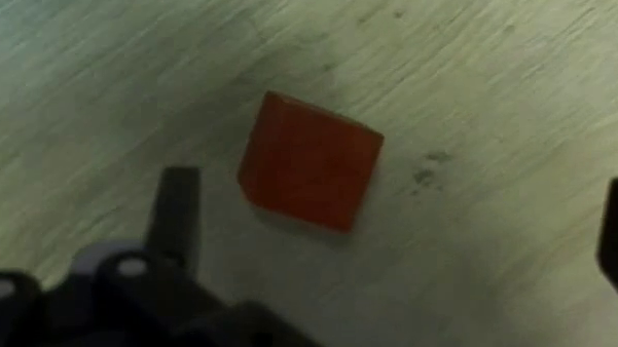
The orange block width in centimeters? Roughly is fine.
~5 centimeters

